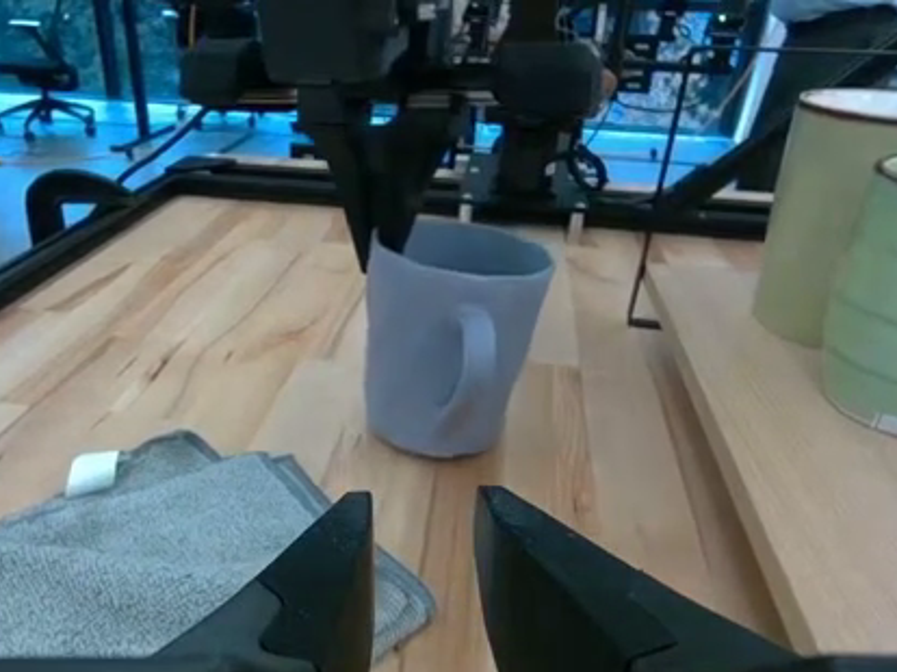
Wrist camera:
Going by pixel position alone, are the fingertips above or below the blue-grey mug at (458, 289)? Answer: Below.
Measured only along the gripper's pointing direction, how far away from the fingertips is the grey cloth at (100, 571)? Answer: About 12.2 centimeters.
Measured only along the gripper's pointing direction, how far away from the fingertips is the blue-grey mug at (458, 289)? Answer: About 20.2 centimeters.
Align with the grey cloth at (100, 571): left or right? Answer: Left.
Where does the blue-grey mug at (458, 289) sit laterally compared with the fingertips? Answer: Right by 3.3 centimeters.
